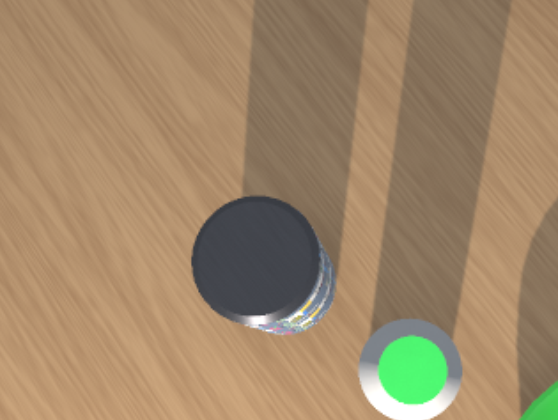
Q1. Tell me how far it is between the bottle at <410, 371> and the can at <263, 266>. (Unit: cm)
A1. approx 9.4 cm

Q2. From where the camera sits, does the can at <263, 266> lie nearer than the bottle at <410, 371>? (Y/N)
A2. N

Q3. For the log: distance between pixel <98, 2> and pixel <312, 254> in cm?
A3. Roughly 28.5 cm in a straight line.

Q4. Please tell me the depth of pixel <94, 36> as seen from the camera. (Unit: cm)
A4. The depth is 56.4 cm.

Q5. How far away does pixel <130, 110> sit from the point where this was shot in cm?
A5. Looks like 54.9 cm.

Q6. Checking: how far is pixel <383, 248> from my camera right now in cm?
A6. Roughly 50.5 cm.

